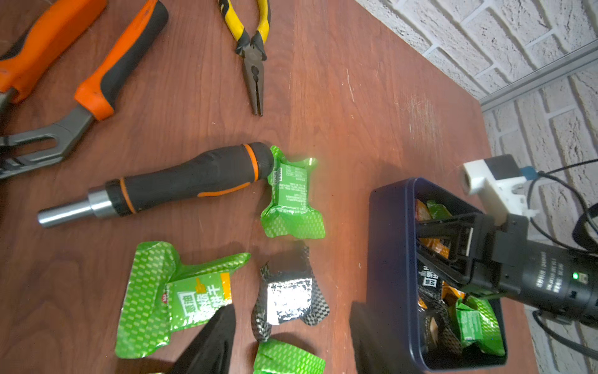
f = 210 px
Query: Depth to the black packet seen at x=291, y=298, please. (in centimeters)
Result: roughly 17.8 cm
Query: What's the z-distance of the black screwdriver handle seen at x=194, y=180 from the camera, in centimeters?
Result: roughly 15.4 cm
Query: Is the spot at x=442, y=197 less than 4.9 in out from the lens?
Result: nope
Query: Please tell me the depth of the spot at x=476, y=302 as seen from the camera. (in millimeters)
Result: roughly 283 mm
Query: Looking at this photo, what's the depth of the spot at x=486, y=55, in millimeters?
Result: roughly 504 mm
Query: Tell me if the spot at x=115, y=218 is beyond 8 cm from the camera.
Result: yep
